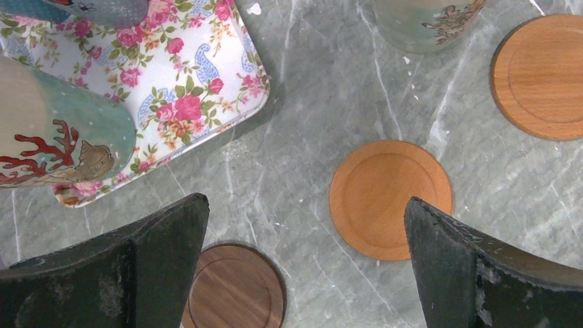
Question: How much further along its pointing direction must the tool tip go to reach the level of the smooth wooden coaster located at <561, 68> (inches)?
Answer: 4.9 inches.

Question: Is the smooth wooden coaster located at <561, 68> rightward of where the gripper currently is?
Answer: Yes.

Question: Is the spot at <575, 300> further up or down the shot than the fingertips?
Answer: Down.

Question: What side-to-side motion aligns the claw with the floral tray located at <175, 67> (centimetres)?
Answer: 12.0 centimetres left.

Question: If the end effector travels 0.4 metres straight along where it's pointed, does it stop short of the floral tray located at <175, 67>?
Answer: No.

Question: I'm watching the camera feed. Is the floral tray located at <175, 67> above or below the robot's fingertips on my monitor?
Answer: Above.

